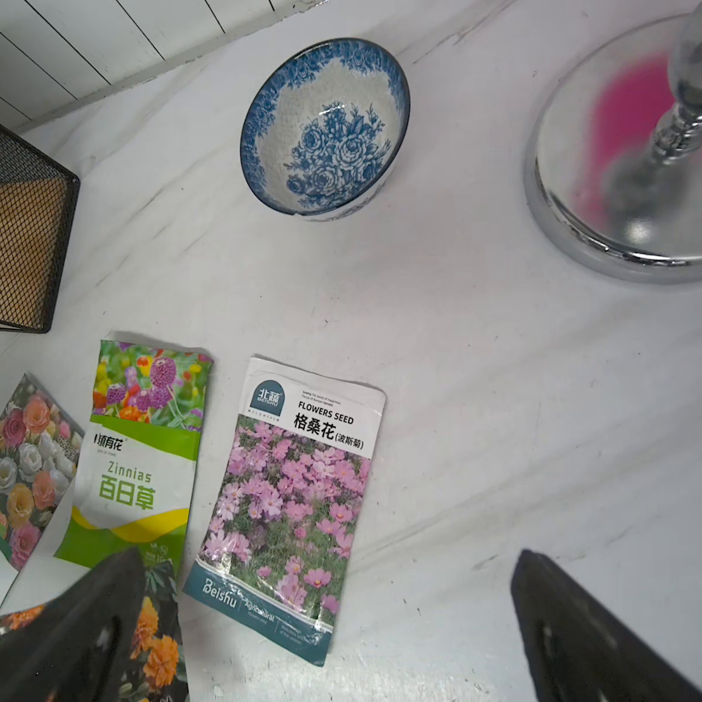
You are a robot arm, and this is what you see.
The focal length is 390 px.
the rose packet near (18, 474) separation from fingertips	16.9 inches.
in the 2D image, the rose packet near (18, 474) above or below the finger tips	Above.
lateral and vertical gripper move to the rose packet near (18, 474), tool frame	Left by 12.2 inches and down by 7.3 inches.
